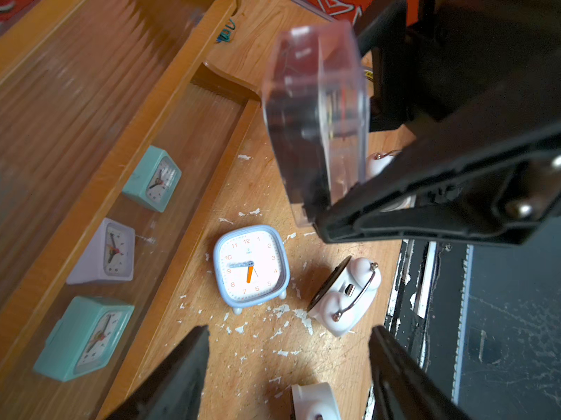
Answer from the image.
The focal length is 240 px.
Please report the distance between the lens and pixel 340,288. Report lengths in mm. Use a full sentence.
In this image, the depth of pixel 340,288 is roughly 257 mm.
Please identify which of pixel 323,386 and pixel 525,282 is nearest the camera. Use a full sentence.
In this photo, of pixel 323,386 and pixel 525,282, the one closer to the camera is pixel 323,386.
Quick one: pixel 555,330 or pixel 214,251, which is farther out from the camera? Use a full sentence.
Comparing pixel 555,330 and pixel 214,251, the more distant object is pixel 555,330.
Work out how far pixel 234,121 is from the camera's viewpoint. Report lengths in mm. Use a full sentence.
Measured from the camera, pixel 234,121 is 392 mm away.
